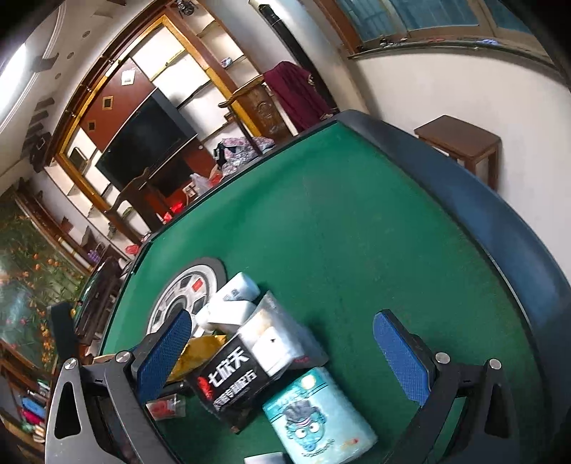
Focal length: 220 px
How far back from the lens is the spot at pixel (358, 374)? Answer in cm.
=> From where the picture was taken, the spot at pixel (358, 374) is about 13.8 cm away.
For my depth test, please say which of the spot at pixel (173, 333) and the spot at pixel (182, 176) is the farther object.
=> Depth comparison of the spot at pixel (173, 333) and the spot at pixel (182, 176): the farther is the spot at pixel (182, 176).
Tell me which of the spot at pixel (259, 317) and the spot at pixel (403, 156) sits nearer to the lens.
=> Of the spot at pixel (259, 317) and the spot at pixel (403, 156), the one in front from the camera's view is the spot at pixel (259, 317).
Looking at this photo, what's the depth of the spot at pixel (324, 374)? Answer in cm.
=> Relative to the camera, the spot at pixel (324, 374) sits at a depth of 13.5 cm.
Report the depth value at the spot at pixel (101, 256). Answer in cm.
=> Relative to the camera, the spot at pixel (101, 256) sits at a depth of 255.2 cm.
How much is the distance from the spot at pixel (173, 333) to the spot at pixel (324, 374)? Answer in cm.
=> In the real scene, the spot at pixel (173, 333) and the spot at pixel (324, 374) are separated by 10.6 cm, point to point.
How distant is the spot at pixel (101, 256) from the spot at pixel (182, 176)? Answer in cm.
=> The 3D distance between the spot at pixel (182, 176) and the spot at pixel (101, 256) comes to 197.9 cm.
